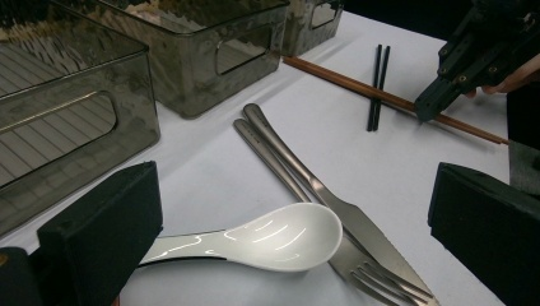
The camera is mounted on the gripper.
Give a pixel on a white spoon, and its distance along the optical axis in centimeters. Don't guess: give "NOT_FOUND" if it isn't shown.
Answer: <280, 236>, 16.8 centimeters
